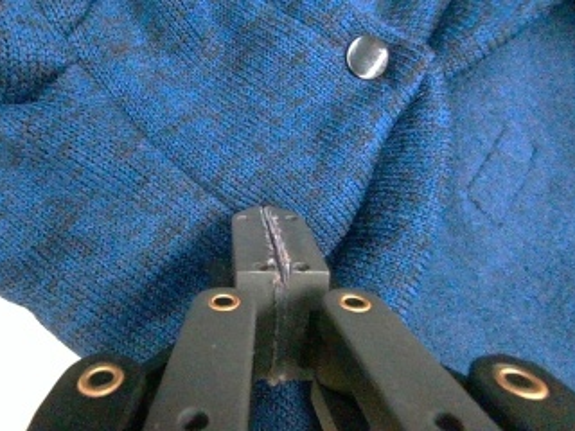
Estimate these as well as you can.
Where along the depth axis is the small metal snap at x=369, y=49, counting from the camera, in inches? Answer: I'd estimate 5.0in.
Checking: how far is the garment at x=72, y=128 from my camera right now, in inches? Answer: I'd estimate 4.3in.
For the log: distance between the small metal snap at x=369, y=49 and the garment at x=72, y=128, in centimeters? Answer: Around 9.7cm, point to point.
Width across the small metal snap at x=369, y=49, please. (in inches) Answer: Maybe 0.5in.
